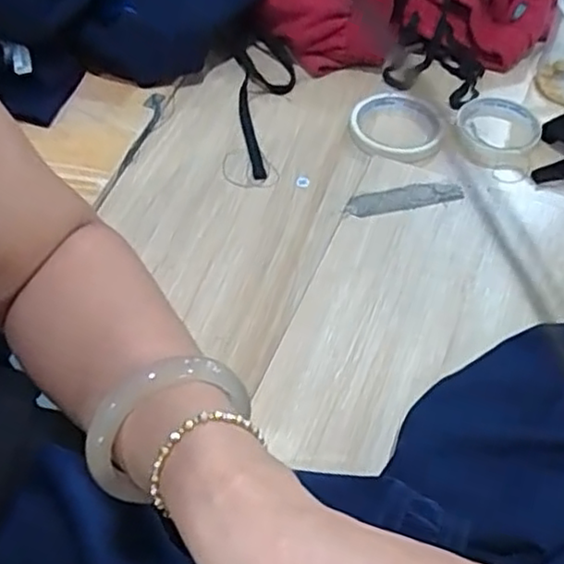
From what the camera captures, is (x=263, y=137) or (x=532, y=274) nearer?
(x=532, y=274)

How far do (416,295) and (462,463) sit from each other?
5.86 inches

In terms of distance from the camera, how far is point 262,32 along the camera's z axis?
0.726 metres

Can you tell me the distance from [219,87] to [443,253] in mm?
334

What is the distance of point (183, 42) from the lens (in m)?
0.676

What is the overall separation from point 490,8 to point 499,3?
0.011 meters

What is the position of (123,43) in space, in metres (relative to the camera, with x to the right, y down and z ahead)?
(-0.154, -0.235, 0.672)

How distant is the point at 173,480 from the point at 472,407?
224mm

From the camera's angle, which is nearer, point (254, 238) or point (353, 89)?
point (254, 238)

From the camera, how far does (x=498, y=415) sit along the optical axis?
0.391m

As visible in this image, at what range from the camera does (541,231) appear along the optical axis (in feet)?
1.741

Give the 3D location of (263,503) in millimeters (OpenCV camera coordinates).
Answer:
(-5, 74, 225)

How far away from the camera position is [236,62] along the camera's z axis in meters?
0.730

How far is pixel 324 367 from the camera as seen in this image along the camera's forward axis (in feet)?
1.487

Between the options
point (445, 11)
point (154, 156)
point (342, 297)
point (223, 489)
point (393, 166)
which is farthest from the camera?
point (445, 11)

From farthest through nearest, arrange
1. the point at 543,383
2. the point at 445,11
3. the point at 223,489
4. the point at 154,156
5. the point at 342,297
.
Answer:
the point at 445,11, the point at 154,156, the point at 342,297, the point at 543,383, the point at 223,489

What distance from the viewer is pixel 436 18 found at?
2.343 feet

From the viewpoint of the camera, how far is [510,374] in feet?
1.387

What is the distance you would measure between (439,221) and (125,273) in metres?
0.281

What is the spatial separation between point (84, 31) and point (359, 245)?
35.8 centimetres

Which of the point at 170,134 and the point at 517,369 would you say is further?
the point at 170,134

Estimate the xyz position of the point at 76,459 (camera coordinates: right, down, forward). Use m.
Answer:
(-0.126, 0.110, 0.433)

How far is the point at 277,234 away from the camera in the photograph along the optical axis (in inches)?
23.06
